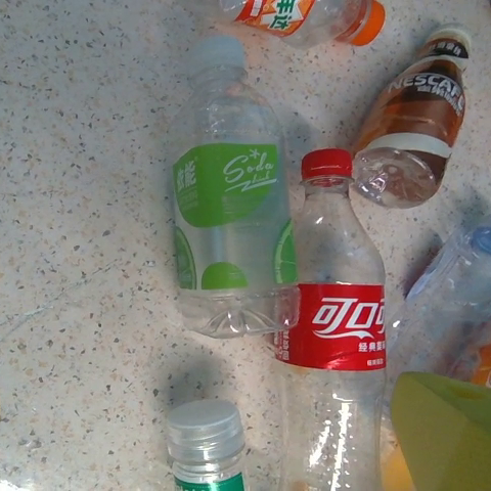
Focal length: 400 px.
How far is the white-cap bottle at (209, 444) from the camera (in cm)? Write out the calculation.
Actual size ≈ 3.9 cm
Opposite edges: (168, 444), (244, 444)
Apparent size = 244 - 168 = 76 px
Distance from the camera = focal length × actual size / apparent size = 400 × 3.9 / 76 = 20.5 cm
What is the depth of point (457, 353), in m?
0.299
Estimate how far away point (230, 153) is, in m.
0.196
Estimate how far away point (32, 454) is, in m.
0.206
